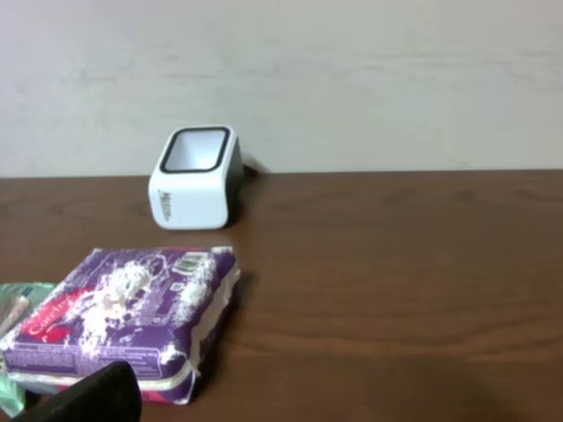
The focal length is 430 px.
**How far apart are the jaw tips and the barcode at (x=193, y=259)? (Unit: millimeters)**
276 mm

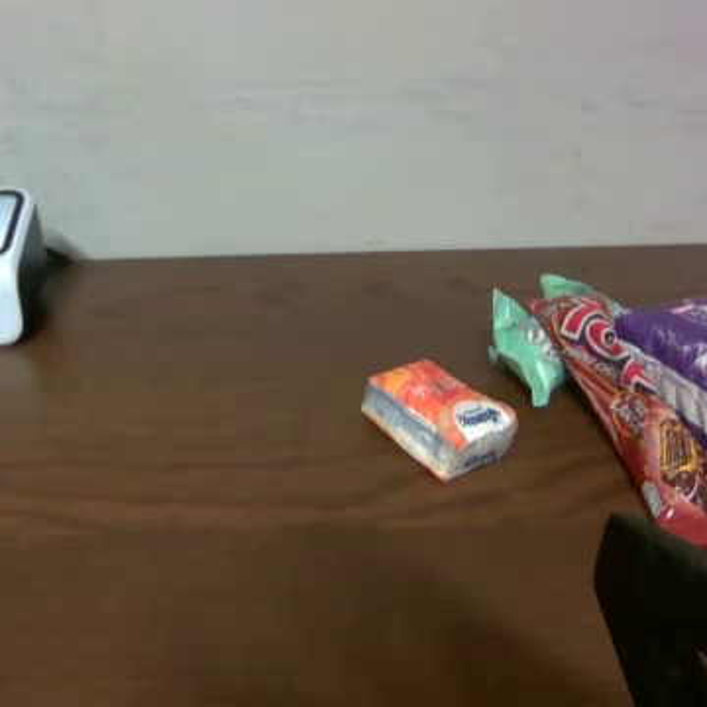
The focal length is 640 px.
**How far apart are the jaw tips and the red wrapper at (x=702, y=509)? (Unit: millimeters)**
306 mm

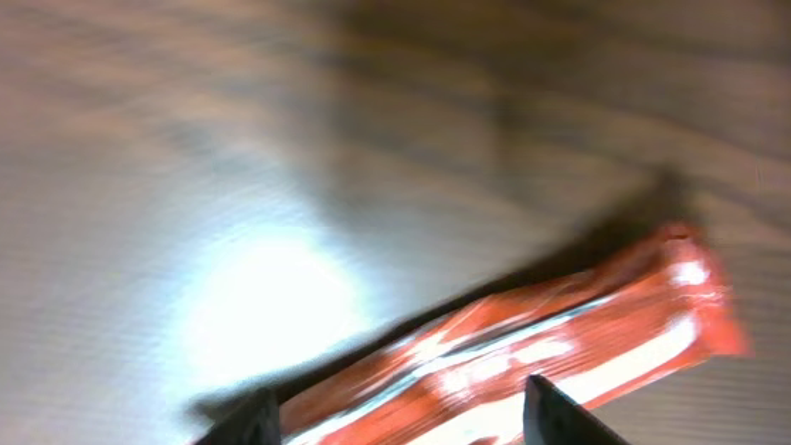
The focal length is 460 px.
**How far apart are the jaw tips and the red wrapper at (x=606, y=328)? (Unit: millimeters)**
82 mm

